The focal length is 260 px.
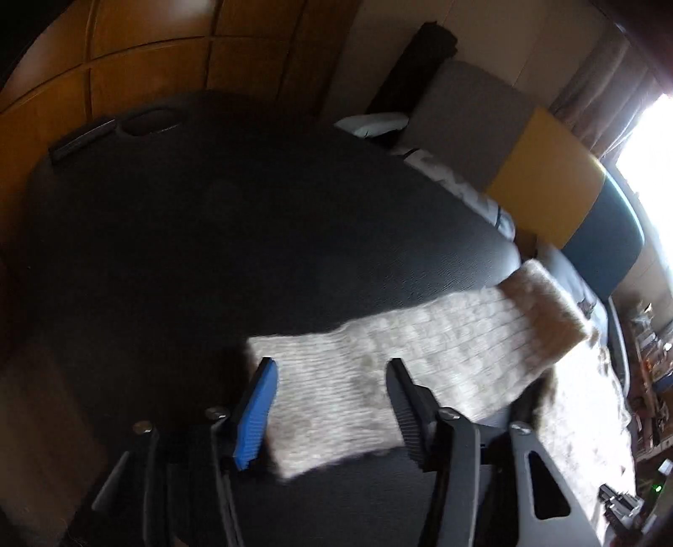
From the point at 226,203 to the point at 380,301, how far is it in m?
0.197

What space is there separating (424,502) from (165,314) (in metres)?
0.253

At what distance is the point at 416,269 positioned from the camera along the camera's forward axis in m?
0.281

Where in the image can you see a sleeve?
(378, 378)

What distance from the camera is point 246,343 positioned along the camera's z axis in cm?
18.5

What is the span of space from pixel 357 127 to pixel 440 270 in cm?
48.2

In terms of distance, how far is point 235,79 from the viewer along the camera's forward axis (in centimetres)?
62.3

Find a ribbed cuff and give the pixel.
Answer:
(542,311)

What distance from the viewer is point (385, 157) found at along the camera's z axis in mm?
447

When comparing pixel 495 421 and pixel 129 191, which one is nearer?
pixel 495 421

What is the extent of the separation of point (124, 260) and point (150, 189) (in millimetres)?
117

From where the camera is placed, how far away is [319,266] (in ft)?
0.803

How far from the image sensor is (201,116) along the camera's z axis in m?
0.395

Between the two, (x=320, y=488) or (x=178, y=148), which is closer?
(x=320, y=488)

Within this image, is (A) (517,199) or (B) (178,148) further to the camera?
(A) (517,199)

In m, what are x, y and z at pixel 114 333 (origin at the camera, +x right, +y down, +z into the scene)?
(-0.175, 0.032, 0.153)

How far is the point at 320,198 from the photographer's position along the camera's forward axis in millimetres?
308

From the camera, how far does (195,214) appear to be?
0.243 meters

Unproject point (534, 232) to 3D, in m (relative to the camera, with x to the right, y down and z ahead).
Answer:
(0.751, -0.226, 0.732)
